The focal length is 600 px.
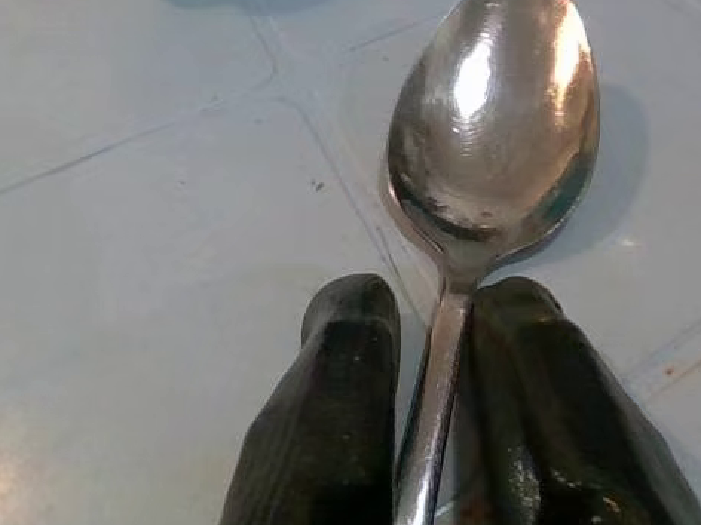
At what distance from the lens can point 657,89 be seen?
0.13m

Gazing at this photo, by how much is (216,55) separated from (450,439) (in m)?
0.11

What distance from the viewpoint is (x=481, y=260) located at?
4.41 inches

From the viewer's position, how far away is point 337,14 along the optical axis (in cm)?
15.7

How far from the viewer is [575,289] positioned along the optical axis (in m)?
0.11

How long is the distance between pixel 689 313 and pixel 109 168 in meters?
0.12

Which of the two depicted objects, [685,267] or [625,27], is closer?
[685,267]

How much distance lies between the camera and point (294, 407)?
0.07m

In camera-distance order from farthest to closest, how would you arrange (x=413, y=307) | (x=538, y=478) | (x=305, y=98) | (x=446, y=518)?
(x=305, y=98)
(x=413, y=307)
(x=446, y=518)
(x=538, y=478)

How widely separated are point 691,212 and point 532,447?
0.247 ft

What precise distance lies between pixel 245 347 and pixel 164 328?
0.054 feet

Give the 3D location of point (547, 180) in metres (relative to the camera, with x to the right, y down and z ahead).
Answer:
(0.038, -0.016, 0.114)

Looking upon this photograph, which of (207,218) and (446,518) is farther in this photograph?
(207,218)

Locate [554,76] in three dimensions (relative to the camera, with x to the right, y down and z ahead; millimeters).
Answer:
(41, -37, 119)

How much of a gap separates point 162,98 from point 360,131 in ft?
0.16

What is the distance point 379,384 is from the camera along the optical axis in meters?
0.07

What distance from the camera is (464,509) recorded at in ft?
0.28

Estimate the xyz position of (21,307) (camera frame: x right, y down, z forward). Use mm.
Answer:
(-62, 9, 116)

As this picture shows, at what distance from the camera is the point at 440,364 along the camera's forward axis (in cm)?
9.9

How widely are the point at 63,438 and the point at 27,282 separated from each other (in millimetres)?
35

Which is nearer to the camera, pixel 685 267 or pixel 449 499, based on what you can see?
pixel 449 499

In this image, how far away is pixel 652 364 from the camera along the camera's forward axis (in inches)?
3.92

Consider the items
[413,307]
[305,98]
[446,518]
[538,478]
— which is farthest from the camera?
[305,98]
